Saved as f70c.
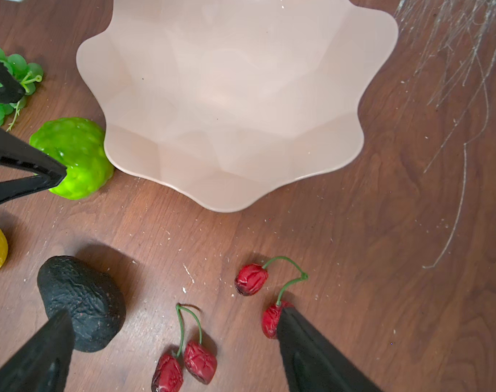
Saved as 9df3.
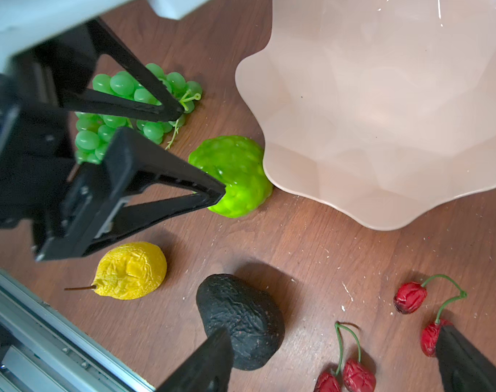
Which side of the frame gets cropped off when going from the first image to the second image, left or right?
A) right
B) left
A
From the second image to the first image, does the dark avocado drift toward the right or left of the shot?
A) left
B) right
A
